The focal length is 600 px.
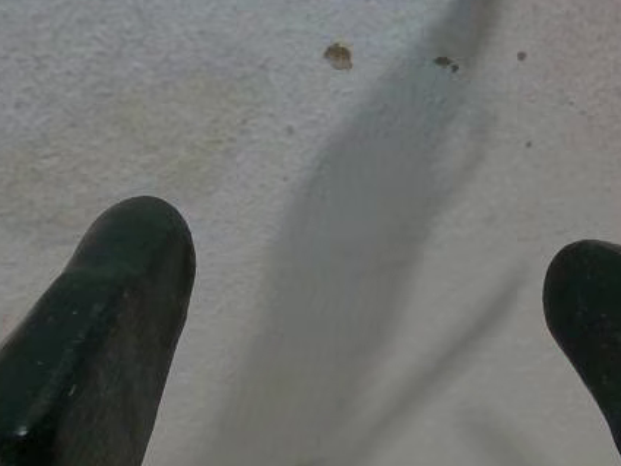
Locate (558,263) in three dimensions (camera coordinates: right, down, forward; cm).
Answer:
(4.3, 0.5, 10.2)

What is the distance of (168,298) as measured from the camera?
89 millimetres

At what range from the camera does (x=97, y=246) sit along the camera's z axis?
8.3 cm

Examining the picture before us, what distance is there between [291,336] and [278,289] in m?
0.023

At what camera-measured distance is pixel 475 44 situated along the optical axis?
0.584ft

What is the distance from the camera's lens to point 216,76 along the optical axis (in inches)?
6.31

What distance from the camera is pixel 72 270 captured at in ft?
0.253

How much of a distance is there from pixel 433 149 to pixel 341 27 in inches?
2.11

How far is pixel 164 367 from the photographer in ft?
0.293

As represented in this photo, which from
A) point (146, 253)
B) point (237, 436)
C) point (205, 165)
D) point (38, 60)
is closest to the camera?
point (146, 253)

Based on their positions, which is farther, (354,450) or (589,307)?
(354,450)

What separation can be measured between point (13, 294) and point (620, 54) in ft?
0.683

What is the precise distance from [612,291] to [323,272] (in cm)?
12.9

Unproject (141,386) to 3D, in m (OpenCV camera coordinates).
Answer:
(-0.022, 0.020, 0.079)

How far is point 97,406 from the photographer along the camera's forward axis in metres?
0.065

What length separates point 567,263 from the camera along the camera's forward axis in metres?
0.099

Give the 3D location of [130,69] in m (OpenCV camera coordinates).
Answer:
(-0.046, -0.042, 0.153)

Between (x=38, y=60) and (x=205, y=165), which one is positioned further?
(x=205, y=165)

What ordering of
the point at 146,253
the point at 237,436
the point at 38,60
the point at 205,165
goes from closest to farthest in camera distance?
the point at 146,253
the point at 38,60
the point at 205,165
the point at 237,436

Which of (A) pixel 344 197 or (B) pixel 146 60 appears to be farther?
(A) pixel 344 197

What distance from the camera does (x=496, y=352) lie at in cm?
26.1

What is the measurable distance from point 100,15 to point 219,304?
3.87 inches

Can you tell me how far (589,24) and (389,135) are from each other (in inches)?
2.94
